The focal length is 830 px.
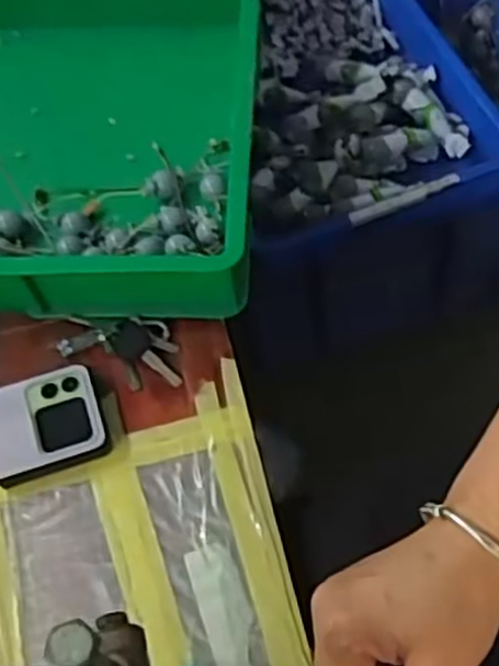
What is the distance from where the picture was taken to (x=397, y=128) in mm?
1149

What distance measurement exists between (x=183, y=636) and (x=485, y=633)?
0.950 ft

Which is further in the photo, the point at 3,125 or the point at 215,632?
the point at 3,125

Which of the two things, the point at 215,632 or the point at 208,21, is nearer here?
the point at 215,632

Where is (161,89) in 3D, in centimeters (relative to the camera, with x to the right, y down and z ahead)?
(-8.6, -24.3, 88.1)

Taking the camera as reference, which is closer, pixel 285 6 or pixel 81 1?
pixel 81 1

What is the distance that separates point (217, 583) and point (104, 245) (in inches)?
12.45

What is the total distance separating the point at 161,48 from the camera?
90.5 cm

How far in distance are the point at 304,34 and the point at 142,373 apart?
2.741ft

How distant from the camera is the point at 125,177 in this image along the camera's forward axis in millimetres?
808

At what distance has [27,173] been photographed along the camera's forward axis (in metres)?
0.827

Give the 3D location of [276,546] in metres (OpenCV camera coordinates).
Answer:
(0.020, 0.160, 0.604)

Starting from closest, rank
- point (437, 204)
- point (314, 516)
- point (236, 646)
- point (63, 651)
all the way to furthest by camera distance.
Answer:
point (63, 651) → point (236, 646) → point (437, 204) → point (314, 516)

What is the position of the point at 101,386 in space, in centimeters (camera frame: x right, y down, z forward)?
(-11.9, 4.5, 68.0)

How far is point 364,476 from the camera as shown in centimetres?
142.7

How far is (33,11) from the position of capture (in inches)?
36.10

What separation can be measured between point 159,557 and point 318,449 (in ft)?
2.717

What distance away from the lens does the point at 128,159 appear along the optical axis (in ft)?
2.690

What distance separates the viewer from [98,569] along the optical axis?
603 mm

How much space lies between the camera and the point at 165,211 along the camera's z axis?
745 mm

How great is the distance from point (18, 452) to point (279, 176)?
0.638 m

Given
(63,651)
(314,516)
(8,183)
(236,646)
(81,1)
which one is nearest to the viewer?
(63,651)

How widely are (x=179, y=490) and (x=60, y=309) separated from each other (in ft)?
0.631
